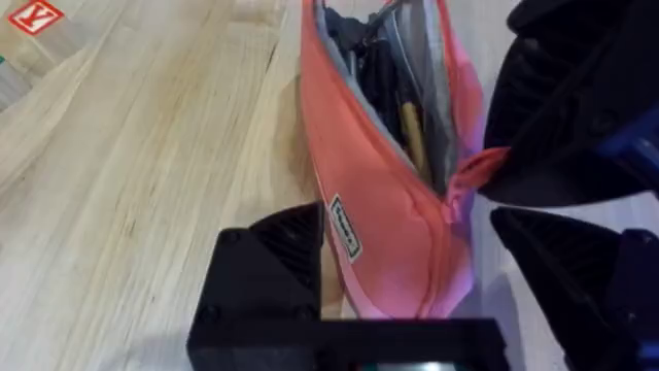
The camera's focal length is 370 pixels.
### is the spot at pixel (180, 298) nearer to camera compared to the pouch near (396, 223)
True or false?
false

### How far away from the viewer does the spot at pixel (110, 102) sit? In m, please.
0.290 m

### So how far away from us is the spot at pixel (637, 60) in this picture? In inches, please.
3.3 in

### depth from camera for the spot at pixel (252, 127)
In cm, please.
29.1 cm

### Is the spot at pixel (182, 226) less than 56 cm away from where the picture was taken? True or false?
true

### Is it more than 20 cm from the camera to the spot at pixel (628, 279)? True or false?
false

